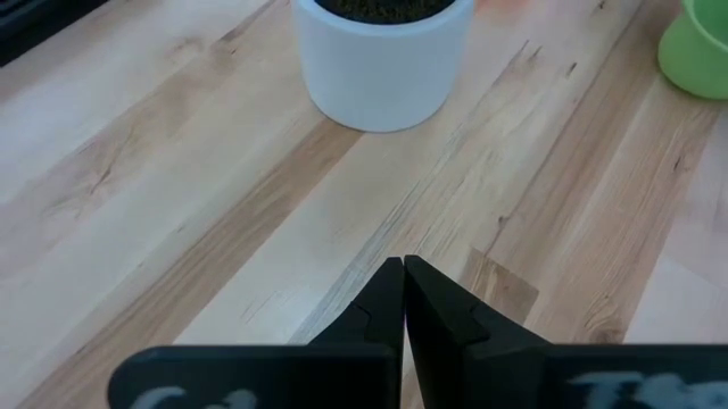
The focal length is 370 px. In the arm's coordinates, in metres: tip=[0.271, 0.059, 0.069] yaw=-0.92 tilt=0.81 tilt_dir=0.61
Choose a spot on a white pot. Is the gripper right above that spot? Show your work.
White pot: pixel (381, 57)
Spot straight below the gripper: (381, 320)
Gap right in the picture: about -0.003 m
Gap up in the picture: about 0.112 m
Picture right, in the arm's axes = (cos(yaw), sin(yaw)) = (cos(-0.92), sin(-0.92)) = (0.606, -0.796)
Picture up, in the arm's axes = (-sin(yaw), cos(yaw)) = (0.796, 0.606)
Move = gap right * picture right + gap up * picture up = -0.003 * (0.606, -0.796) + 0.112 * (0.796, 0.606) = (0.087, 0.070) m
Target = tip + move = (0.271, 0.059) + (0.087, 0.070) = (0.358, 0.129) m
Distance to move = sqrt(0.087^2 + 0.070^2) = 0.112 m
Lined up (within 0.02 m)? 0.112 >= 0.02, so no
